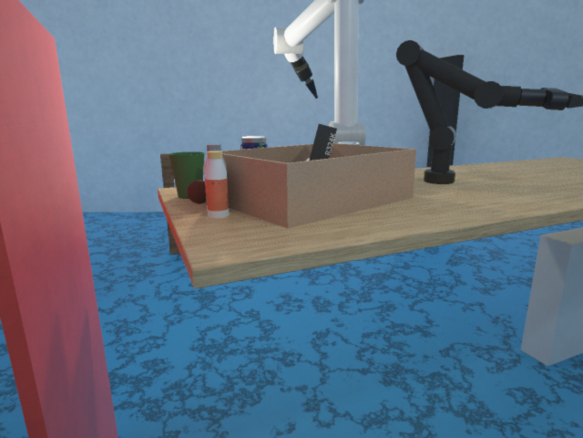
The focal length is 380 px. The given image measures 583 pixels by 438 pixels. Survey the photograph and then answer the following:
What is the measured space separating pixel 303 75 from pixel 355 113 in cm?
45.5

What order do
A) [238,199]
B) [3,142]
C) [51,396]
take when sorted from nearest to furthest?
[3,142] < [51,396] < [238,199]

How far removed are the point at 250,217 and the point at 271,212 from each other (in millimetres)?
63

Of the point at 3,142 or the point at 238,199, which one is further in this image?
the point at 238,199

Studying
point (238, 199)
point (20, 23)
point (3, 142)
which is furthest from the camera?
point (238, 199)

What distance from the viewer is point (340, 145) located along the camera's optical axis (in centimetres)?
110.3

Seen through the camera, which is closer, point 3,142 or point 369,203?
point 3,142

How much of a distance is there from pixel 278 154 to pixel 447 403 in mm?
1125

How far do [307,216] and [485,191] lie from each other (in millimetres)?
573

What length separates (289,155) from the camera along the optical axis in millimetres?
1051

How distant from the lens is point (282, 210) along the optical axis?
2.340ft

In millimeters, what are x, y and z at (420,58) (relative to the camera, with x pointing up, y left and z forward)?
(452, -365, 1081)

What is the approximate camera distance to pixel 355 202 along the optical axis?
81.9 centimetres

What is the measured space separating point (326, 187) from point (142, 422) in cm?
114.1

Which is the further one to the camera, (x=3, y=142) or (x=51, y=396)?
(x=51, y=396)

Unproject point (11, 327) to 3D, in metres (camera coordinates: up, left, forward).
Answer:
(-0.127, 0.328, 0.448)

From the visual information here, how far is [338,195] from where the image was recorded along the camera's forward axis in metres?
0.78

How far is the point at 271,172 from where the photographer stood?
72.1 centimetres

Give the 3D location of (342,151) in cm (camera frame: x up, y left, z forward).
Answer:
(19.3, -14.6, 110.1)

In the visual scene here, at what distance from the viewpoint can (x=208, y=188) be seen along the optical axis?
77.5cm

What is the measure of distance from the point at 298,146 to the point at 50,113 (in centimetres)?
58.5

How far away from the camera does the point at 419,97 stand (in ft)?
3.67

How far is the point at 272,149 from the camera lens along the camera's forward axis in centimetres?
101.2
